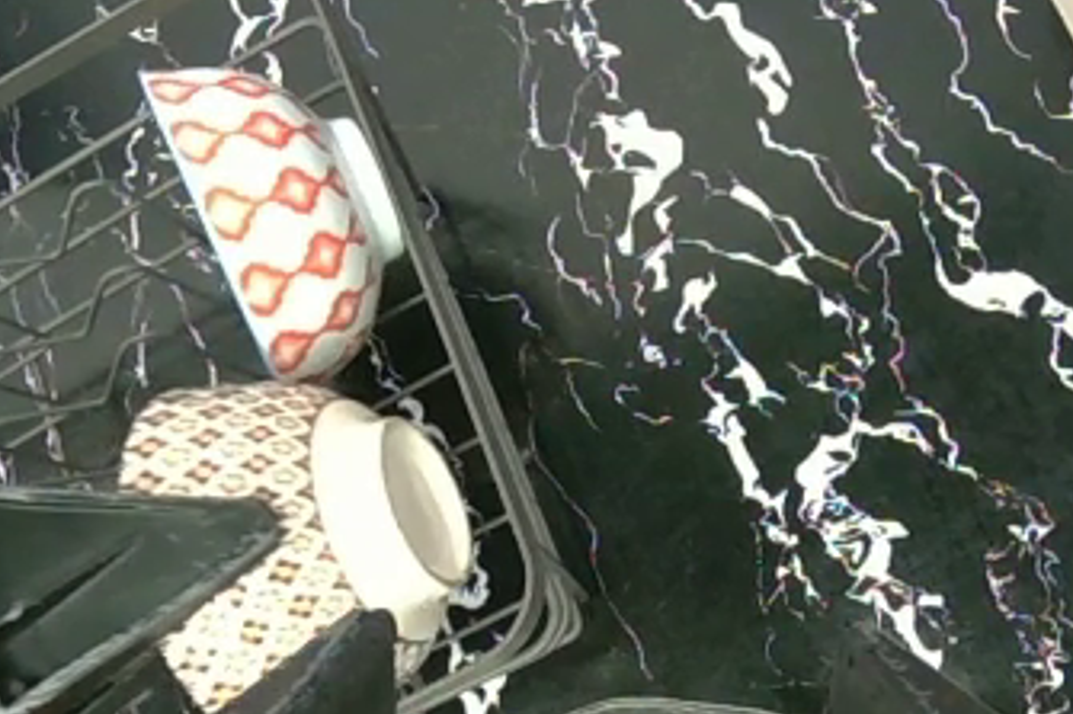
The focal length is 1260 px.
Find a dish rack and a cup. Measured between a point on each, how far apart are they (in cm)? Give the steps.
Dish rack: at (30, 286), depth: about 54.2 cm
Cup: at (286, 187), depth: about 37.1 cm
Offset in the image plane: about 15.7 cm
Depth offset = 54.2 - 37.1 = 17.1 cm
Total distance = sqrt(offset in the image plane^2 + depth offset^2) = sqrt(15.7^2 + 17.1^2) = 23.2 cm
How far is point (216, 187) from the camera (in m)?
0.361
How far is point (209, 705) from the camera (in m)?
0.327
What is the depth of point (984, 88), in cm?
43.1
